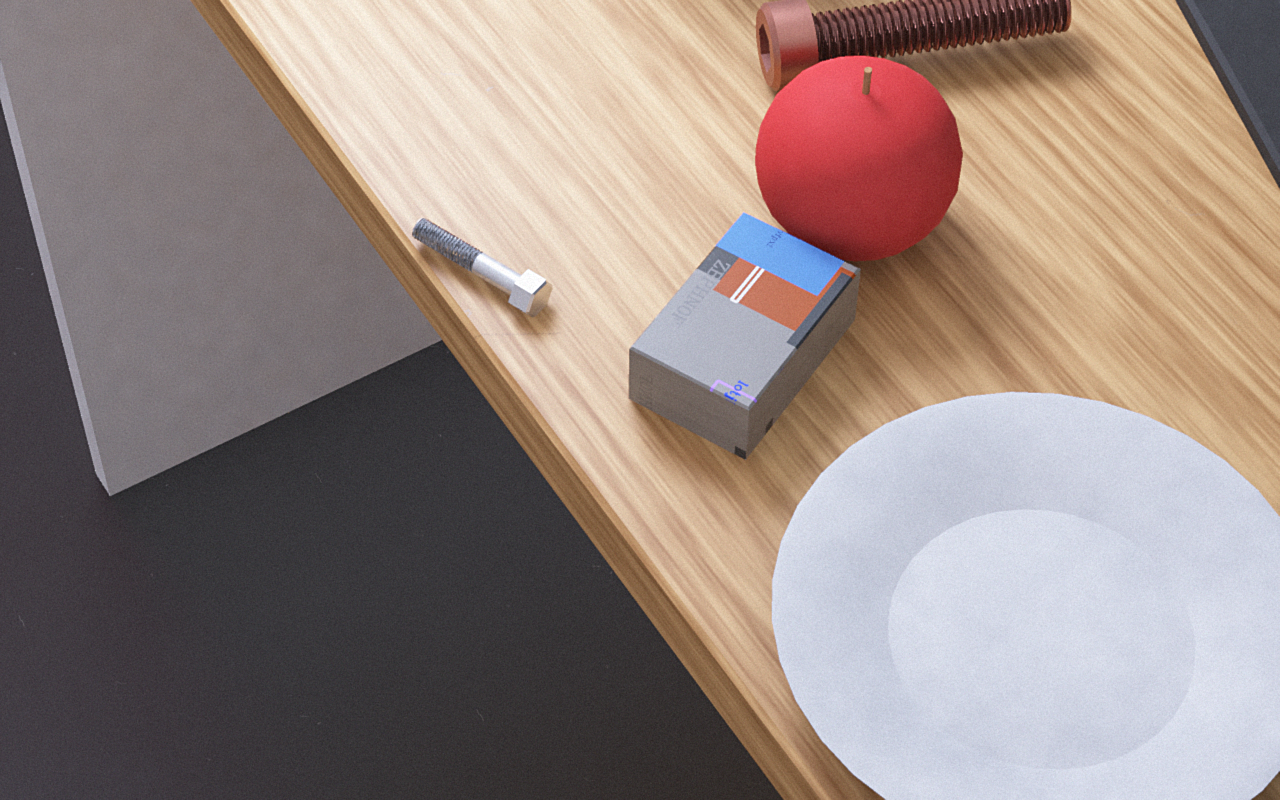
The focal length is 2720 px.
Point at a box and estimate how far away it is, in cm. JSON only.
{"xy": [743, 335], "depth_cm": 85.3}
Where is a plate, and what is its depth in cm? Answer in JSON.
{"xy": [1035, 608], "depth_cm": 82.0}
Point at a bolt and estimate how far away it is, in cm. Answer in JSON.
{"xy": [892, 29], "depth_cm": 94.4}
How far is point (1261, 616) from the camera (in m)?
0.81
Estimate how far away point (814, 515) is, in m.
0.82
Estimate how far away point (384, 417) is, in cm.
168.1
